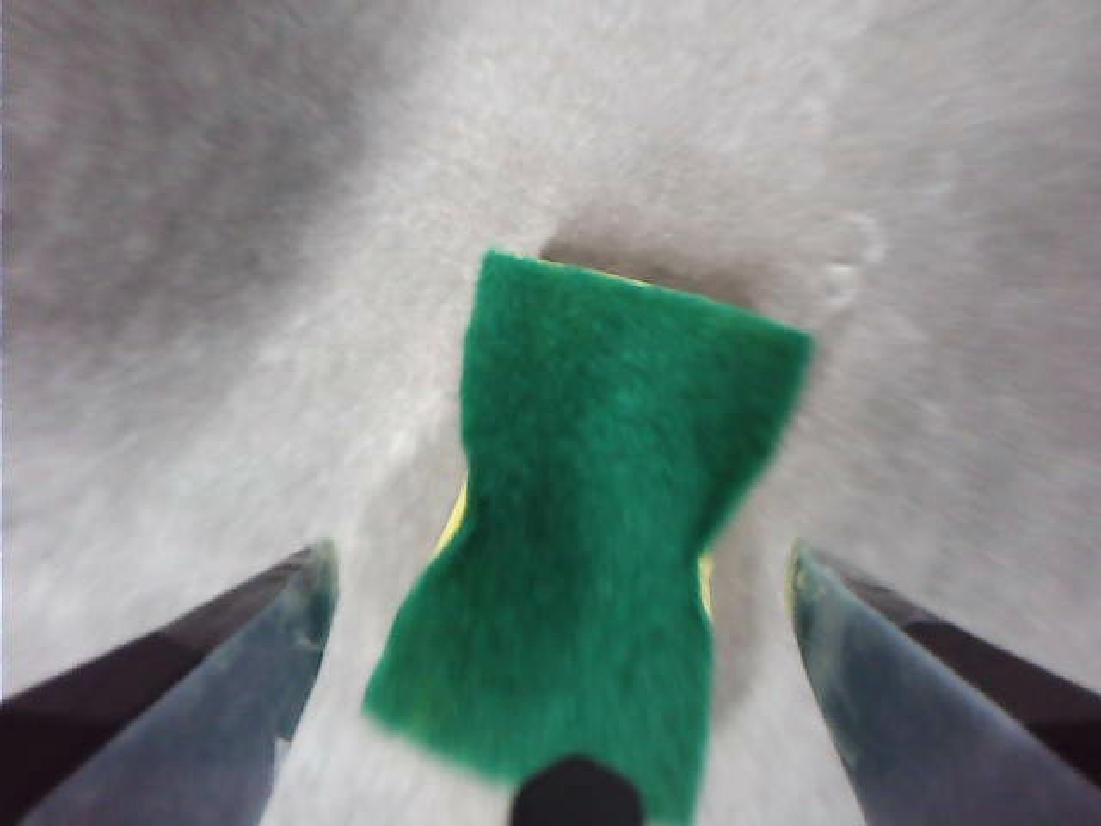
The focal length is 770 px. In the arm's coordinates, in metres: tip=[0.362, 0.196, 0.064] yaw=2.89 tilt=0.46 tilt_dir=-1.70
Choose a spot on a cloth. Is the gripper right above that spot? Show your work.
Cloth: pixel (596, 534)
Going straight down, the gripper lands at: (567, 551)
Offset right in the picture ≈ 0.005 m
Offset up in the picture ≈ 0.004 m
Picture right, in the arm's axes = (cos(yaw), sin(yaw)) = (cos(2.89), sin(2.89)) = (-0.969, 0.249)
Picture up, in the arm's axes = (-sin(yaw), cos(yaw)) = (-0.249, -0.969)
Move = offset right × picture right + offset up × picture up = 0.005 × (-0.969, 0.249) + 0.004 × (-0.249, -0.969) = (-0.006, -0.003) m
Goal = tip + move = (0.362, 0.196) + (-0.006, -0.003) = (0.356, 0.193) m
Distance to move = √((-0.006)² + (-0.003)²) = 0.007 m
Lined up (within 0.02 m)? 0.007 < 0.02, so yes
